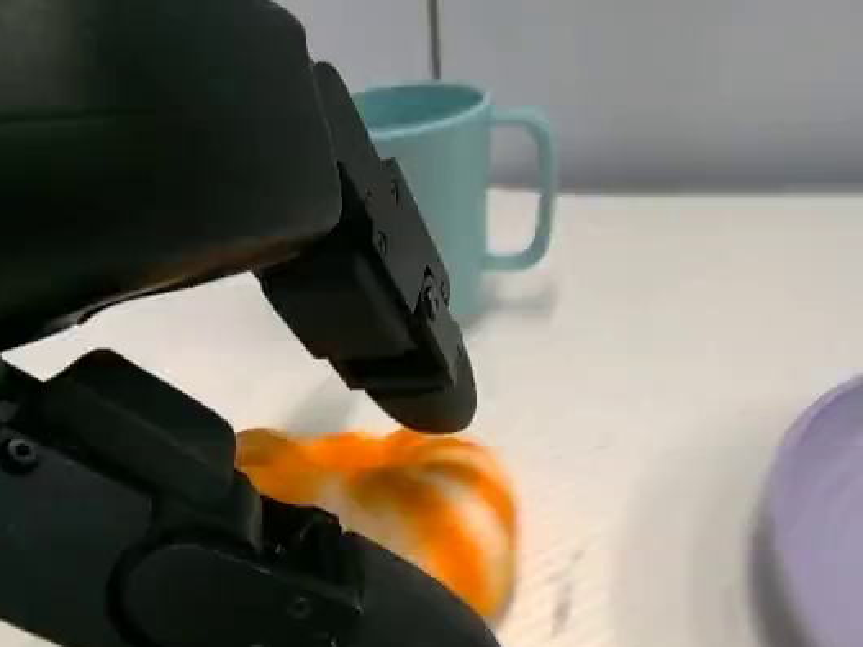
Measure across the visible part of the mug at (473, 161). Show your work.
Real span ~ 9.1 cm
Opposite edges: (437, 82), (522, 267)
Apparent span = sqrt((522 - 437)**2 + (267 - 82)**2) = 204 px
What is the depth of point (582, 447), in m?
0.235
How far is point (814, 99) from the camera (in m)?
0.365
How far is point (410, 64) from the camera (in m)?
0.416
